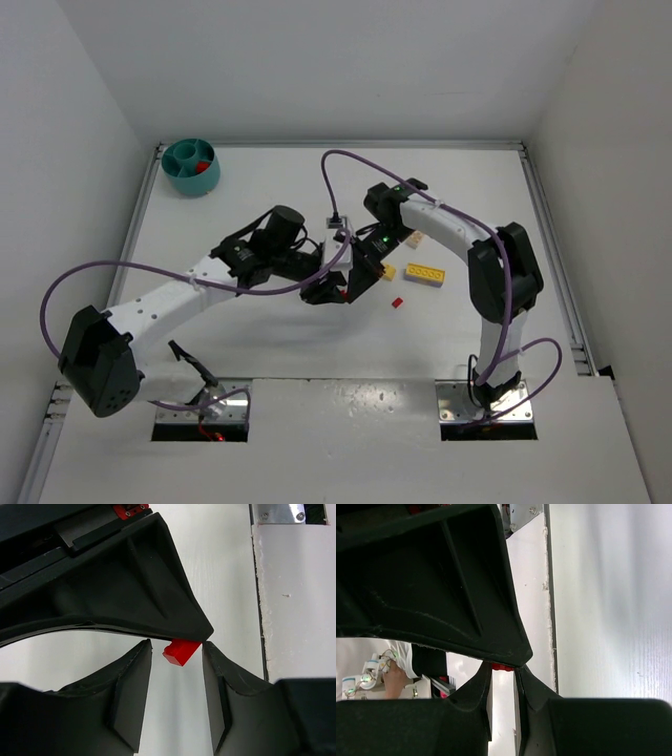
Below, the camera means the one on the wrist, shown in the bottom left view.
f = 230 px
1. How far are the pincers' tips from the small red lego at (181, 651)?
It's 0.3 inches.
